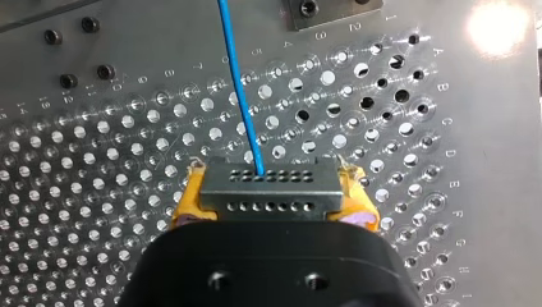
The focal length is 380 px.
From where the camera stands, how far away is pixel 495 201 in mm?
234

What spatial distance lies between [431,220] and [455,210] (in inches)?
0.62

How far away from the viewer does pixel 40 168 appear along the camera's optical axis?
0.29 meters

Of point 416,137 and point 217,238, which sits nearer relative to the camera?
point 217,238

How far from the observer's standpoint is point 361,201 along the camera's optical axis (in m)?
0.12

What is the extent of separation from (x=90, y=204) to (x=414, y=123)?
0.790ft

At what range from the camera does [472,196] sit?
0.775ft

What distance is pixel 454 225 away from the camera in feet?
0.80

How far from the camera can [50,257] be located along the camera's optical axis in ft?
1.04

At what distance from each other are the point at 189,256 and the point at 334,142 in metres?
0.18

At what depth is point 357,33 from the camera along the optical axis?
0.730ft

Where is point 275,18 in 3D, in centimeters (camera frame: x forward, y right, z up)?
(23.0, 0.3, 8.3)

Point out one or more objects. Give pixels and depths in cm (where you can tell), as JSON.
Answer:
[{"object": "grey connector", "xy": [269, 186], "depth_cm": 11.5}, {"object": "blue cable", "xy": [239, 83]}, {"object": "counter", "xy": [82, 168], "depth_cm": 28.7}]

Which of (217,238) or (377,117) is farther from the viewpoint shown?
(377,117)

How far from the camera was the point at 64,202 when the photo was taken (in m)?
0.30

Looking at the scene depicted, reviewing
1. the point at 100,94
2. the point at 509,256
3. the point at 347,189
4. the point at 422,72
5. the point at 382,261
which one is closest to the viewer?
the point at 382,261

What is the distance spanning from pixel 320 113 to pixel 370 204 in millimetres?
127

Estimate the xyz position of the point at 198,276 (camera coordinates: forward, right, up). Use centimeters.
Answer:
(7.4, -1.4, -2.3)
